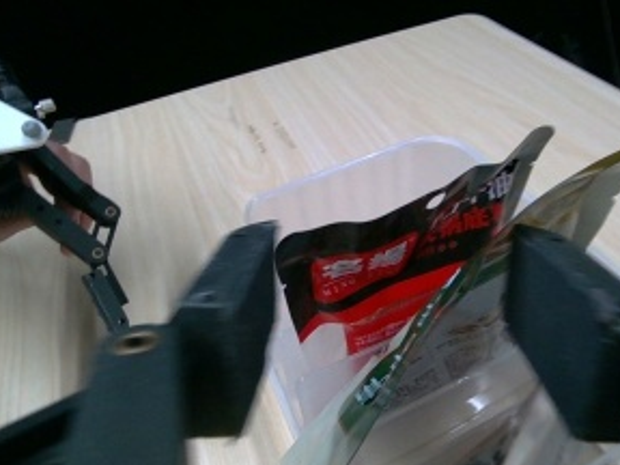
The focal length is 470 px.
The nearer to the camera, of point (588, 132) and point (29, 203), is point (29, 203).
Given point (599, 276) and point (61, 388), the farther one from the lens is point (61, 388).
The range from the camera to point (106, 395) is 0.057 m.
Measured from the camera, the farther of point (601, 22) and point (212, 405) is point (601, 22).
